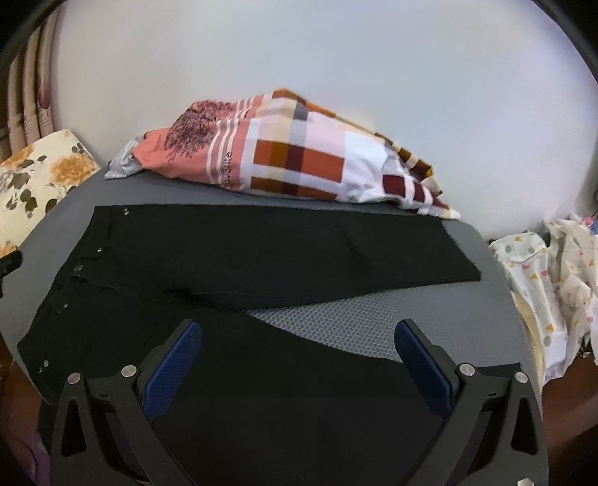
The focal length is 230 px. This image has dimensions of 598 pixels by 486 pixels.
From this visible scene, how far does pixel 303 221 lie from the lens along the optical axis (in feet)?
1.283

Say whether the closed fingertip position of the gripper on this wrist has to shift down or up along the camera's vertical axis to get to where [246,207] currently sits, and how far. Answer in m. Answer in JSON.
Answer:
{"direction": "up", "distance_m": 0.118}

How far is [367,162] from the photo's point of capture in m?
0.428

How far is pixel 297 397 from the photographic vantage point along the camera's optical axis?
18.5 centimetres

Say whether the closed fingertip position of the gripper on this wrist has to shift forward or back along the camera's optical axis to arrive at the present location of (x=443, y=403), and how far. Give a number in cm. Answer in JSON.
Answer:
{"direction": "back", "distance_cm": 7.4}

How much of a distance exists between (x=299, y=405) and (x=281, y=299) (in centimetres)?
13.1

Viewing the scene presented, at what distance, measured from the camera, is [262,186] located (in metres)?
0.418

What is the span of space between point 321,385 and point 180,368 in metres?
0.165

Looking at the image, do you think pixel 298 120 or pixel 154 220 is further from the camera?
pixel 298 120

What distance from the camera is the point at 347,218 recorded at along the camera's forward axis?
1.373ft

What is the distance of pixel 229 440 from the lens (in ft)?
0.449

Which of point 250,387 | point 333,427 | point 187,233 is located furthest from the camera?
point 187,233

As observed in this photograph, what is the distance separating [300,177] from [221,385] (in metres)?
0.357

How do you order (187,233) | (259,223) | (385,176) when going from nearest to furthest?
(187,233) → (259,223) → (385,176)

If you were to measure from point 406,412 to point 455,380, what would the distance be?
18.6cm

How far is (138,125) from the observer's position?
0.511 m

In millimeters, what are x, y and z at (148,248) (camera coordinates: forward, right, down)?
(283, -218, -7)

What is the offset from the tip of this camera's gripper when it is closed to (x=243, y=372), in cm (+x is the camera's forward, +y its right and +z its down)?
(6.9, -5.4, 8.0)

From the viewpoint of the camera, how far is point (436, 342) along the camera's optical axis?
0.257 m

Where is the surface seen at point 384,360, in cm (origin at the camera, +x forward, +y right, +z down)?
(23.2, 10.0, 12.5)

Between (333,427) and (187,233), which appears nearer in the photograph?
(333,427)

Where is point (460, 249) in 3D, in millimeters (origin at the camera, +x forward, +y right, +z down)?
(413, 357, -9)

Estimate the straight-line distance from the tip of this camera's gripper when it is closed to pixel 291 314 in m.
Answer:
0.147

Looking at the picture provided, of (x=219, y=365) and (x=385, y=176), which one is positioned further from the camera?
(x=385, y=176)

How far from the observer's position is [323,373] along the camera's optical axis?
8.50 inches

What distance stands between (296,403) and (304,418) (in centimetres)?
1.8

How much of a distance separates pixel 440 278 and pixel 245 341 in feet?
1.067
